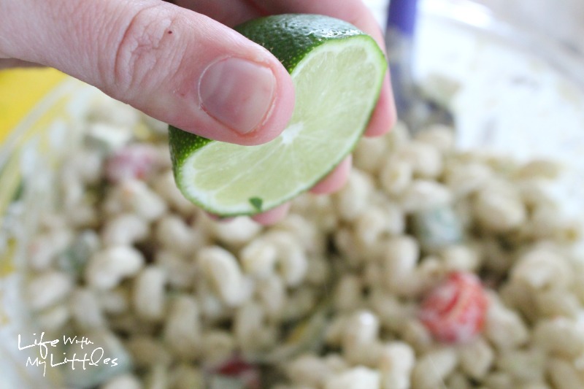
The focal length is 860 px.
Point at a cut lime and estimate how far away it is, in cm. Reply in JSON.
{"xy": [311, 128], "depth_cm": 17.9}
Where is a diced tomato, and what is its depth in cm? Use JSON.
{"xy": [455, 308], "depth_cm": 21.5}
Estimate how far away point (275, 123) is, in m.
0.145
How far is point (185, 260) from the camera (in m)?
0.237
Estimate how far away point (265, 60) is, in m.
0.138
